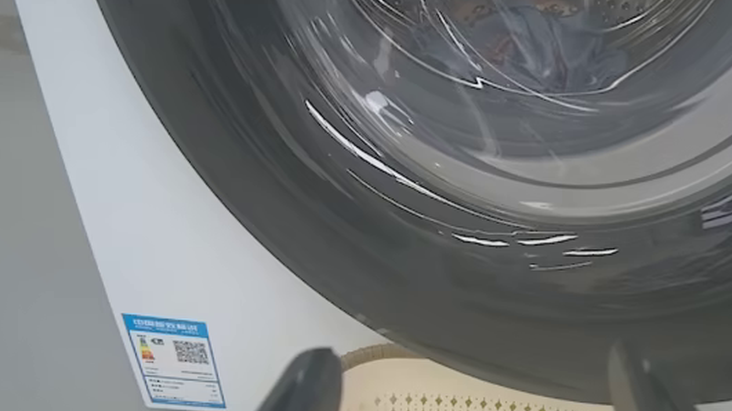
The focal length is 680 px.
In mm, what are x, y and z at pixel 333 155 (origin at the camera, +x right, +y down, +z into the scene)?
(-17, -30, 417)

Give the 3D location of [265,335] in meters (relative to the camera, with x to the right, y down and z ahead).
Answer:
(-0.076, 0.104, 0.555)

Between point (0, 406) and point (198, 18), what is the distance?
1.480ft

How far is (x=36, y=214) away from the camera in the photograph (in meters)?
0.890

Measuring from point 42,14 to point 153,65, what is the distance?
0.083 metres

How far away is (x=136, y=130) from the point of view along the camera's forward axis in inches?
18.41

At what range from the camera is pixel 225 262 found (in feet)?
1.696

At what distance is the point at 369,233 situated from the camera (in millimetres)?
417

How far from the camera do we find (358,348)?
1.775ft

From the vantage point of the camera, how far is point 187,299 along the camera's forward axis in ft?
1.786

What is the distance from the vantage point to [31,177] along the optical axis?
948 millimetres

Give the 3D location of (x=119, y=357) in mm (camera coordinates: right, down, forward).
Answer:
(-234, 149, 701)

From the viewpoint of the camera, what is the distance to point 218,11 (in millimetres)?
391

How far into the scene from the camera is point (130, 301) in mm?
555
